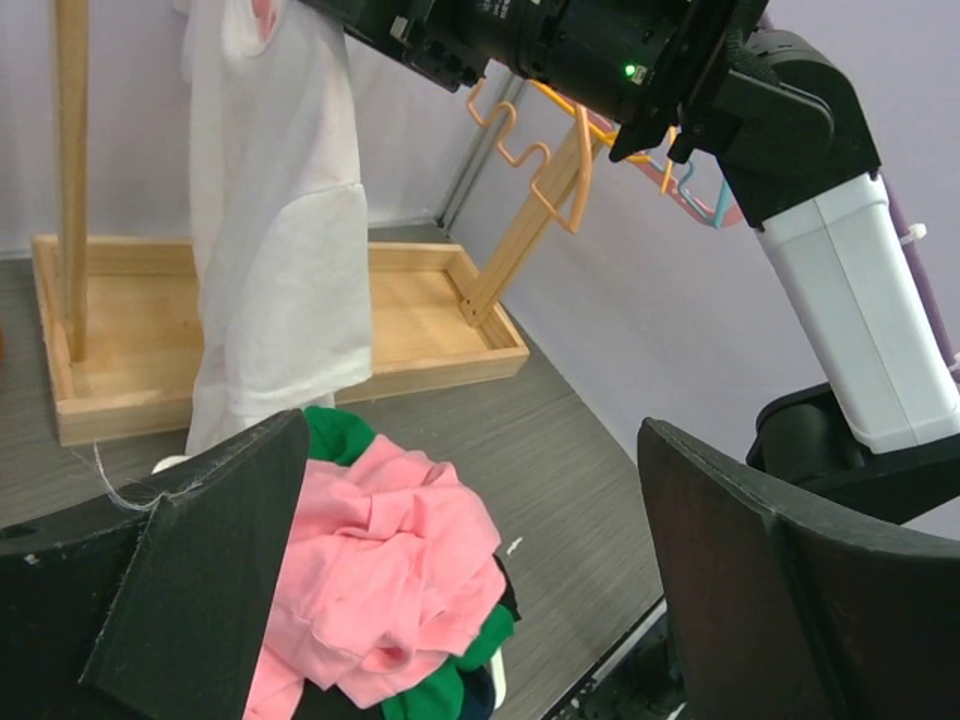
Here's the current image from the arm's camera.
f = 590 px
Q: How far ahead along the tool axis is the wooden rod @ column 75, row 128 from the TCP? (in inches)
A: 12.0 in
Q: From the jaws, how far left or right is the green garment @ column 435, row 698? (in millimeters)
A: left 30 mm
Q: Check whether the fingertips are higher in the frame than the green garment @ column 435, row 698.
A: yes
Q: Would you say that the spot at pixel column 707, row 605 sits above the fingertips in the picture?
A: no
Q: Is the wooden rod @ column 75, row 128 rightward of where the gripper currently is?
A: no
